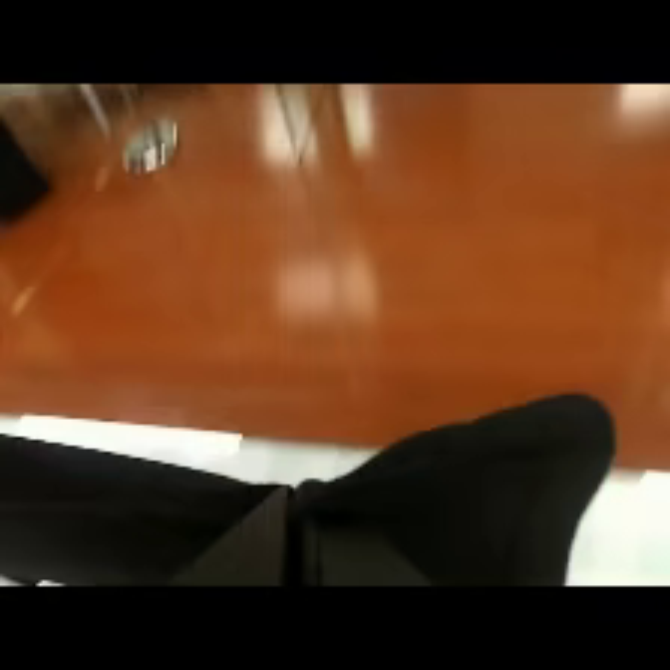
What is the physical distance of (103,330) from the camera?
100.5cm

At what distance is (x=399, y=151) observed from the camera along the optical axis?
1110 millimetres

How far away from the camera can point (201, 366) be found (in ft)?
2.995

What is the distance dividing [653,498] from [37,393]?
75.7cm

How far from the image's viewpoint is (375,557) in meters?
0.149

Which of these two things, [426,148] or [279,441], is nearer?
[279,441]

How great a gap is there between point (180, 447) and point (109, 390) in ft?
0.537

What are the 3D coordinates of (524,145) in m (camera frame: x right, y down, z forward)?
(0.354, -0.344, 1.040)

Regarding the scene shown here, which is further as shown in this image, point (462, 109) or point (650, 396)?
point (462, 109)

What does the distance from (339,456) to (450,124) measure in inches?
25.33

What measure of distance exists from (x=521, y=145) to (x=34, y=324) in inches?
31.14

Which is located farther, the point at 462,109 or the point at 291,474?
the point at 462,109

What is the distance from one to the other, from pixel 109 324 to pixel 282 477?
40.8 cm

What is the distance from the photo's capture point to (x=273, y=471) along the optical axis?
2.508 feet

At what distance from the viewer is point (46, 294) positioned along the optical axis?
3.580ft

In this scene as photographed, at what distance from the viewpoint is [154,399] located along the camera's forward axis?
0.889 metres

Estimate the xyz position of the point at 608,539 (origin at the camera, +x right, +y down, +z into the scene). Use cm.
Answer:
(29.2, 15.4, 63.1)

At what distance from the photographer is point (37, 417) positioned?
912 millimetres

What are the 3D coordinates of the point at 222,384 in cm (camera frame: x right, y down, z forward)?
(-8.7, 1.6, 88.1)

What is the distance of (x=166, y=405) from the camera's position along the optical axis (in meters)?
0.879

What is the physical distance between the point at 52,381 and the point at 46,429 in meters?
0.089
